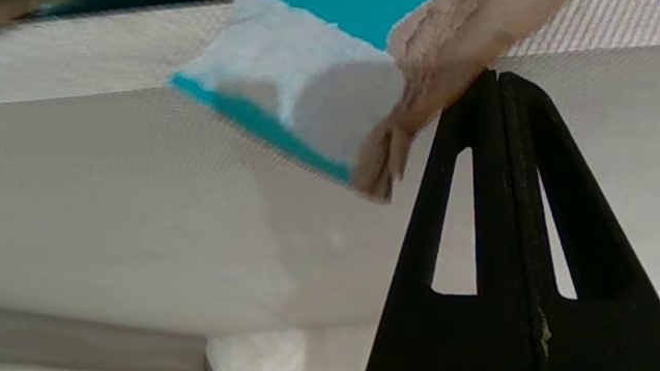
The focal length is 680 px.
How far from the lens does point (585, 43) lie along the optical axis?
10.6 centimetres

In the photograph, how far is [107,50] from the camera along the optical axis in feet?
0.385

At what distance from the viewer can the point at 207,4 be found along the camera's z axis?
0.107m

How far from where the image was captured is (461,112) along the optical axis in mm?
110

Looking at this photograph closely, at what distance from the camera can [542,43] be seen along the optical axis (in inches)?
4.17

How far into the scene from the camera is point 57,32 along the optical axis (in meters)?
0.112

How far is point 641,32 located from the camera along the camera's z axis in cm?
10.3

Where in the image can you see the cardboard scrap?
(385,41)

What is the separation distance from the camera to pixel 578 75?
0.394ft
